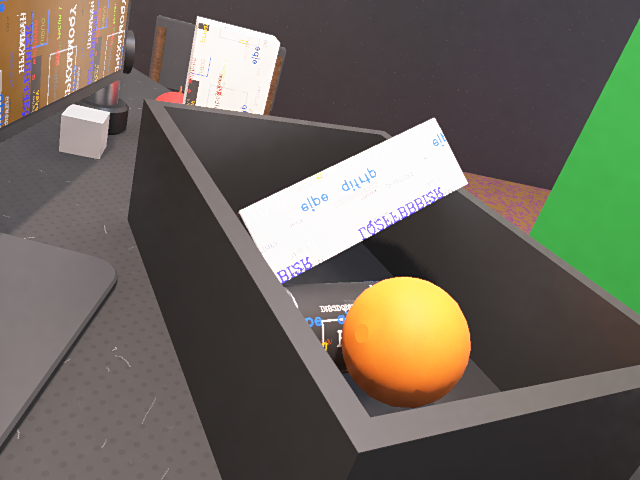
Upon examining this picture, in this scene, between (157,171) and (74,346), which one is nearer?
(74,346)

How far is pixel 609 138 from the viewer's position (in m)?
1.737

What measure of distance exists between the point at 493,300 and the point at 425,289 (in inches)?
6.13

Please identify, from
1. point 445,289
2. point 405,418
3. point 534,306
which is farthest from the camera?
point 445,289

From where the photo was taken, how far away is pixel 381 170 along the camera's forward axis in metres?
0.402

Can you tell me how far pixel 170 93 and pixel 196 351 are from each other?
0.462 m

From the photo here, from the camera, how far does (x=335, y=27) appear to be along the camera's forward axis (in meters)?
3.586

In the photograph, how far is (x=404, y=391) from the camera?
313 millimetres

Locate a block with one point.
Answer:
(84, 131)

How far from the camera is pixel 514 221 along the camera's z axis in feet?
11.874

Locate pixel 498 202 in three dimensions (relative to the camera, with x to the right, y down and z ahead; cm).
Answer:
(125.6, -26.4, 388.1)

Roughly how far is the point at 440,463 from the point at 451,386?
9.7cm

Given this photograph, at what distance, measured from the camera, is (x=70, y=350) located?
358 millimetres

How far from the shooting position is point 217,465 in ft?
1.039

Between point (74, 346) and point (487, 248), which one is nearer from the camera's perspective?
point (74, 346)

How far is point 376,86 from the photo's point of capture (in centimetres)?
383.8

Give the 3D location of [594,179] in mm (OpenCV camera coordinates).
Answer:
(890, -196, 1787)

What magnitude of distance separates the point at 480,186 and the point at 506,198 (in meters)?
0.208
